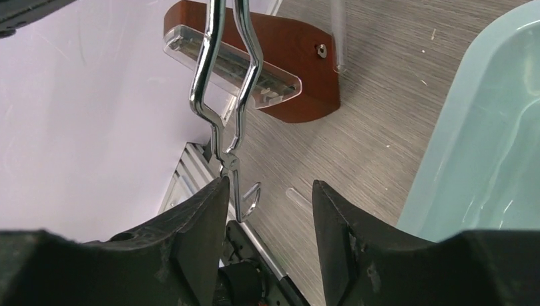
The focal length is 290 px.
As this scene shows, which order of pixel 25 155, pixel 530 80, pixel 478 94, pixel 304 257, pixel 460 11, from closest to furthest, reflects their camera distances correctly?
1. pixel 478 94
2. pixel 530 80
3. pixel 460 11
4. pixel 304 257
5. pixel 25 155

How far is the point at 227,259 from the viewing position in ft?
1.523

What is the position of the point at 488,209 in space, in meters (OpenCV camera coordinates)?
(0.168, 0.043, 0.217)

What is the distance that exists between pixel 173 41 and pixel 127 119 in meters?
0.305

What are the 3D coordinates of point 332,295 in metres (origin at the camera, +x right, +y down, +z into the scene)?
(0.021, 0.048, 0.097)

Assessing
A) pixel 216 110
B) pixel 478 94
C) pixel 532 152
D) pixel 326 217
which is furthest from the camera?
pixel 216 110

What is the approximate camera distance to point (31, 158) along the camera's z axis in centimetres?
45.0

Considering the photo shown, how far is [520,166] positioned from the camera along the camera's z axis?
221 mm

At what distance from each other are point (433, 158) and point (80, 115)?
1.625 ft

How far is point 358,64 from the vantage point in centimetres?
34.1

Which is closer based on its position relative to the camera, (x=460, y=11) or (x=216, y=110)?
(x=460, y=11)

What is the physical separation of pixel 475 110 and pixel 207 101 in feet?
1.646

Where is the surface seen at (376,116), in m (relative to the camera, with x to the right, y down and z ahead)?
(0.119, -0.041, 0.319)

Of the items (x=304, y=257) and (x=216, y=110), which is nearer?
(x=304, y=257)

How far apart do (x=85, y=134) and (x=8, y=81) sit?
12.3 centimetres

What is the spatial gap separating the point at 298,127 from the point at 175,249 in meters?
0.338

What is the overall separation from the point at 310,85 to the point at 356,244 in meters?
0.271

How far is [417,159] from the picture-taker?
285 mm

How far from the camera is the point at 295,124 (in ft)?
1.323

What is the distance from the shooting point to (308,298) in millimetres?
364

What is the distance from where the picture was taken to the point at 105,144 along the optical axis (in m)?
0.507

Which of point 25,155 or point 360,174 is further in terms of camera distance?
point 25,155

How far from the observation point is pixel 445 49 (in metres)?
0.274
